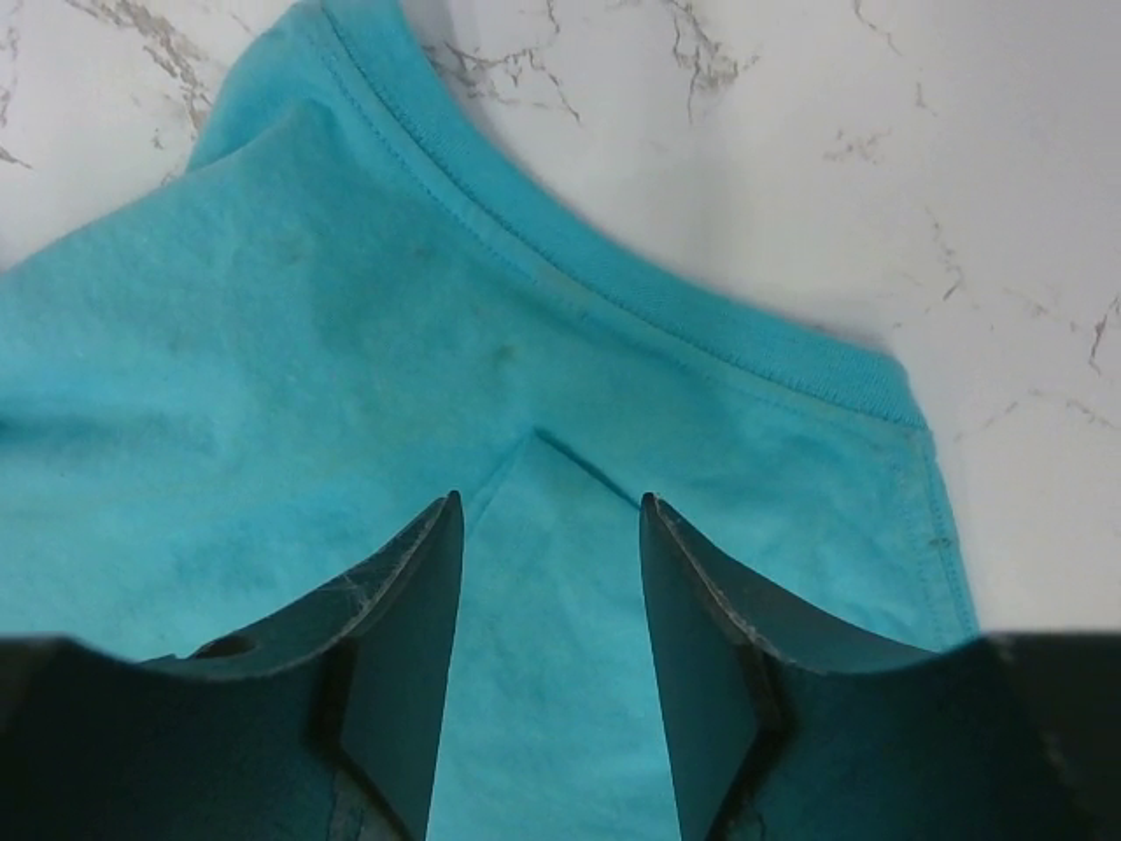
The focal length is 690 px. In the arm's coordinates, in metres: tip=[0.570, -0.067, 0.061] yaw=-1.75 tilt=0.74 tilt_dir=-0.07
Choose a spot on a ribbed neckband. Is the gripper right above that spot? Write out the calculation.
Ribbed neckband: at (846, 375)
Going straight down, the gripper lands at: (562, 480)
Gap right in the picture ≈ 0.073 m
Gap up in the picture ≈ 0.028 m
Picture right, in the arm's axes = (cos(yaw), sin(yaw)) = (cos(-1.75), sin(-1.75)) = (-0.178, -0.984)
Picture up, in the arm's axes = (-sin(yaw), cos(yaw)) = (0.984, -0.178)
Move = gap right × picture right + gap up × picture up = 0.073 × (-0.178, -0.984) + 0.028 × (0.984, -0.178) = (0.015, -0.077) m
Target = tip + move = (0.570, -0.067) + (0.015, -0.077) = (0.585, -0.144) m
Length of the move = √(0.015² + (-0.077)²) = 0.078 m
Lined up (within 0.02 m)? 0.078 ≥ 0.02, so no
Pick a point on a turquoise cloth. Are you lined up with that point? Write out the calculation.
Turquoise cloth: at (347, 325)
Going straight down, the gripper lands at: (562, 480)
Gap right in the picture ≈ -0.051 m
Gap up in the picture ≈ 0.042 m
Picture right, in the arm's axes = (cos(yaw), sin(yaw)) = (cos(-1.75), sin(-1.75)) = (-0.178, -0.984)
Picture up, in the arm's axes = (-sin(yaw), cos(yaw)) = (0.984, -0.178)
Move = gap right × picture right + gap up × picture up = -0.051 × (-0.178, -0.984) + 0.042 × (0.984, -0.178) = (0.050, 0.043) m
Target = tip + move = (0.570, -0.067) + (0.050, 0.043) = (0.620, -0.024) m
Length of the move = √(0.050² + 0.043²) = 0.066 m
Lined up (within 0.02 m)? 0.066 ≥ 0.02, so no
